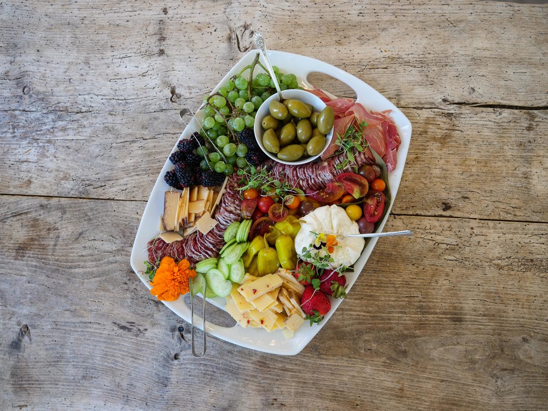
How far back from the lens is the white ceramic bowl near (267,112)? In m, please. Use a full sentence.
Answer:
The estimated depth of the white ceramic bowl near (267,112) from the camera is 0.581 m.
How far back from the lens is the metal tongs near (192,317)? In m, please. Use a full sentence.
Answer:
The estimated depth of the metal tongs near (192,317) from the camera is 0.587 m.
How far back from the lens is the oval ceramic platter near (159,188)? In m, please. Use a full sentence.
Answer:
The estimated depth of the oval ceramic platter near (159,188) from the camera is 0.601 m.
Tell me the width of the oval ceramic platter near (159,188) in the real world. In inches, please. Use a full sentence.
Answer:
Measured across, the oval ceramic platter near (159,188) comes to 12.0 in.
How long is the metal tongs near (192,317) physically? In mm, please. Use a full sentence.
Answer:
The estimate for the length of the metal tongs near (192,317) is 108 mm.
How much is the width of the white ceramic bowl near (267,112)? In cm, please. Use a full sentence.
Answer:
The physical width of the white ceramic bowl near (267,112) comes out to 10.1 cm.
